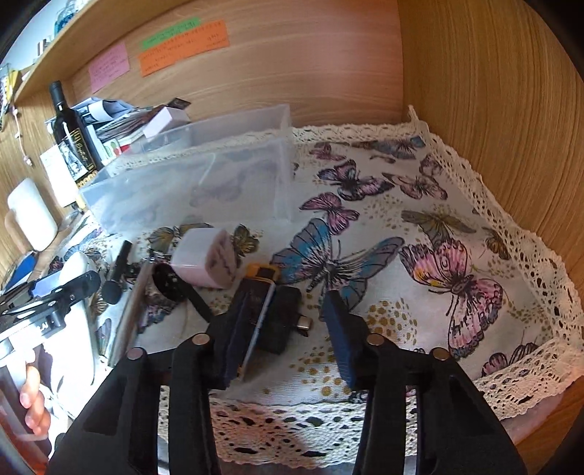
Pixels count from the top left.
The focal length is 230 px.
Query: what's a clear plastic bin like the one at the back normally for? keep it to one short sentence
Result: it's normally used for storing or carrying things.
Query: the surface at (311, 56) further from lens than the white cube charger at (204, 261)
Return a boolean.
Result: True
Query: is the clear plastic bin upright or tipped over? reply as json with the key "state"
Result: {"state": "upright"}
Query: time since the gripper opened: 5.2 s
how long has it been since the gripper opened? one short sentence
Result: it's been 5.2 s since the gripper opened.
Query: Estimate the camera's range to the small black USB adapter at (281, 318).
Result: ~12.2cm
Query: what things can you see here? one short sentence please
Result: there's a clear plastic bin, a small white block, some black and white items, a patterned tablecloth and a few colored paper notes on the wood.
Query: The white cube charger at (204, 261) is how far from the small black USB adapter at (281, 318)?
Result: ~5.5cm
